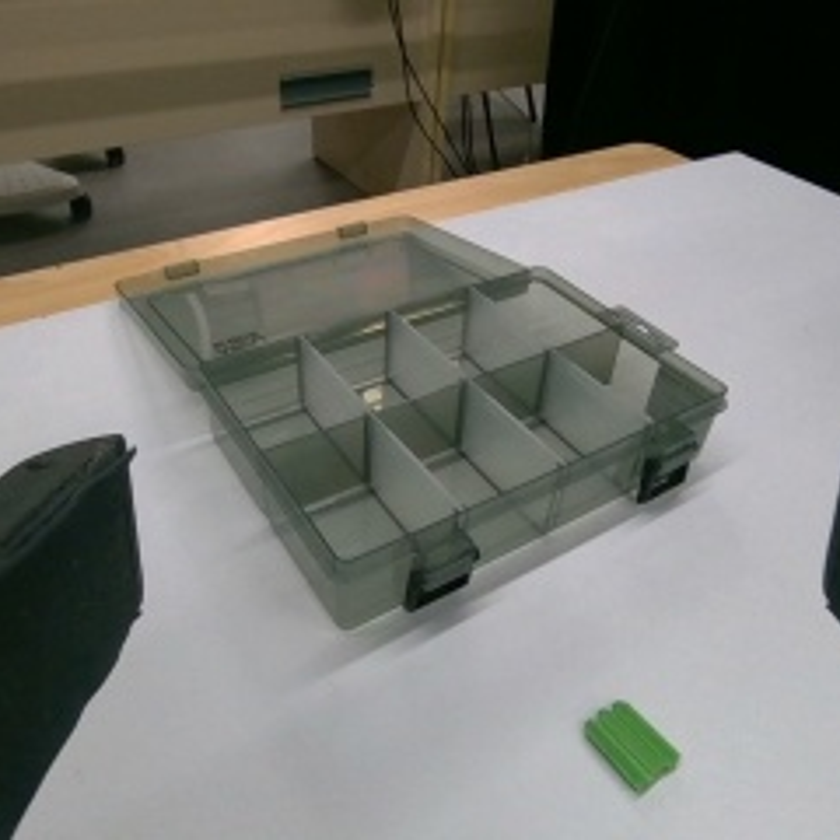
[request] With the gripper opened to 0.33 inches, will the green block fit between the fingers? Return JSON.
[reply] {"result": false}
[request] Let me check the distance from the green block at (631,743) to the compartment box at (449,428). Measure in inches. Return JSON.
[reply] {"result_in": 5.8}
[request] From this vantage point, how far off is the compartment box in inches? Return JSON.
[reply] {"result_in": 13.3}
